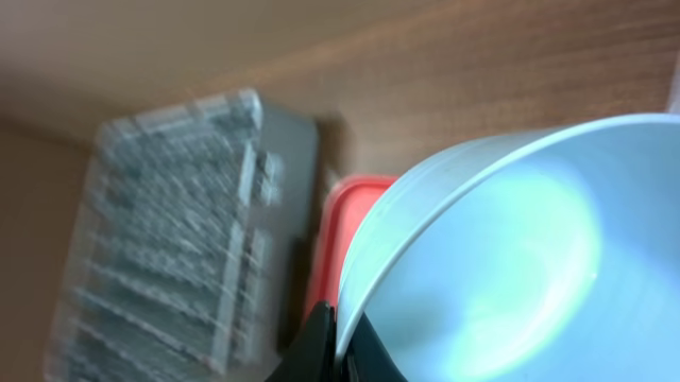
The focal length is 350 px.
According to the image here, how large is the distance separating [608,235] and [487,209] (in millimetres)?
43

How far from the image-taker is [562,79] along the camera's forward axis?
32.0 cm

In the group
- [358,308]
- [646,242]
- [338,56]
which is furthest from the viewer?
[338,56]

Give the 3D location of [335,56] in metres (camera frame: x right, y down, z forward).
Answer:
(-0.002, -0.198, 0.510)

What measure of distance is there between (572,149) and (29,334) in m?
1.058

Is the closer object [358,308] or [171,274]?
[358,308]

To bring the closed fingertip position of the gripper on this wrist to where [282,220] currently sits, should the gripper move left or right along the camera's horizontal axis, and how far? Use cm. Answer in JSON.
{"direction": "left", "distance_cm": 6.9}

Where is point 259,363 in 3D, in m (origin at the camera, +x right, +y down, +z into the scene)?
(-0.093, 0.209, 0.413)

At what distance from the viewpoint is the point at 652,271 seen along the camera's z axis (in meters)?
0.121

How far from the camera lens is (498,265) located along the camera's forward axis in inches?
5.57

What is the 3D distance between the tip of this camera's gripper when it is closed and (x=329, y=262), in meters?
0.343

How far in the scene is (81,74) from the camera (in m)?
0.653

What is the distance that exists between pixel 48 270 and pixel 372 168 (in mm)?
834

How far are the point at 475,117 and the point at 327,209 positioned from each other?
21.0cm

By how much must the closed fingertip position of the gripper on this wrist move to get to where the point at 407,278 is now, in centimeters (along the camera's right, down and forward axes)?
(3.1, 0.4, 5.5)

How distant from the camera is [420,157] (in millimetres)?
393

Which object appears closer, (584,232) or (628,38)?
(584,232)

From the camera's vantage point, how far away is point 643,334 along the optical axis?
123 mm

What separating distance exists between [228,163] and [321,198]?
0.592 ft

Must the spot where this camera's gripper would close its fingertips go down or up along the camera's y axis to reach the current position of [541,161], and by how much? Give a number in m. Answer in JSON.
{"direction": "up", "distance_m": 0.045}

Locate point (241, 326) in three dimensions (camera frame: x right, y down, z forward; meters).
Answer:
(-0.111, 0.159, 0.400)

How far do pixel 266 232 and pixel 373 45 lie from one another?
0.289 metres

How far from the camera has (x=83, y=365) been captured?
685mm

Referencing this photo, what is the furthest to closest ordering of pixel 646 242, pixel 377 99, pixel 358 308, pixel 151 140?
pixel 151 140, pixel 377 99, pixel 646 242, pixel 358 308

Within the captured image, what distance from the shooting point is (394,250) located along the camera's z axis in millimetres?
76

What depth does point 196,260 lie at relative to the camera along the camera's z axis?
581 millimetres

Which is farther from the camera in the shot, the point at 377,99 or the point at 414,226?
the point at 377,99
